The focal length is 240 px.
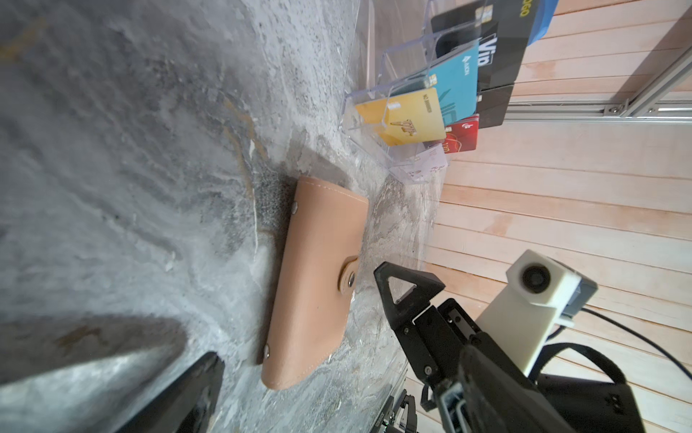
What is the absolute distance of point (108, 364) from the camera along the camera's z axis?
76 mm

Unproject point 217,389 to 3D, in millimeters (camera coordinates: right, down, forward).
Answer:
(-45, 58, 90)

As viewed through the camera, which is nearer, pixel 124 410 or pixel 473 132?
pixel 124 410

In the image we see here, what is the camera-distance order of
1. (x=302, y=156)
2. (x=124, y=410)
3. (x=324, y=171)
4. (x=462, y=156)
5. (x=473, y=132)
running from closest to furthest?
(x=124, y=410)
(x=302, y=156)
(x=324, y=171)
(x=473, y=132)
(x=462, y=156)

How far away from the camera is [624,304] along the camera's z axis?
582 mm

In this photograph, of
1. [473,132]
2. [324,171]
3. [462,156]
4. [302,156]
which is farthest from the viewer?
[462,156]

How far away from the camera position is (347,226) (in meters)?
0.149

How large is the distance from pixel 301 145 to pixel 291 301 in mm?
79

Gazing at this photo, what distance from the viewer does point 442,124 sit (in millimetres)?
196

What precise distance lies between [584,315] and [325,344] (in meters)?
0.789

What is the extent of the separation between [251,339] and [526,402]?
0.117m

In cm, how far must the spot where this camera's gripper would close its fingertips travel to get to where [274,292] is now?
5.9

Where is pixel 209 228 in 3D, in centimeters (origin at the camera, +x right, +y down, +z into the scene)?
(-5.2, 0.2, 9.7)

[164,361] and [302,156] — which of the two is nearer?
[164,361]

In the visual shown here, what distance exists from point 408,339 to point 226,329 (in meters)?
0.177

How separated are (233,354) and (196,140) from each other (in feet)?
0.309

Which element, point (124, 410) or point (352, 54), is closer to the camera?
point (124, 410)

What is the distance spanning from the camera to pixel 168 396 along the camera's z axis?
0.233ft

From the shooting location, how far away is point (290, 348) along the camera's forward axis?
127 mm

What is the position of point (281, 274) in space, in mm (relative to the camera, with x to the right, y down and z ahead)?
(-30, 26, 130)

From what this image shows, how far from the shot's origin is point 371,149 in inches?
8.36

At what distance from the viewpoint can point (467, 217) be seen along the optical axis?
0.742 metres

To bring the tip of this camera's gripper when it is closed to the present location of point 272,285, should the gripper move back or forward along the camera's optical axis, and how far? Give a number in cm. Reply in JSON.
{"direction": "forward", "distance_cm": 4.2}

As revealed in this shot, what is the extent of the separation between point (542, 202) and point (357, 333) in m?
0.683

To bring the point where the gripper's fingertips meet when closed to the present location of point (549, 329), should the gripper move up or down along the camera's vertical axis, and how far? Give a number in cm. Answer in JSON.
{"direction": "down", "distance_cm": 2.2}

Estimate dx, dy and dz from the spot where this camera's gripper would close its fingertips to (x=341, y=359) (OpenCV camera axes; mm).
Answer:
(5, 81, 157)

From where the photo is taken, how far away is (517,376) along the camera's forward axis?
16.8 cm
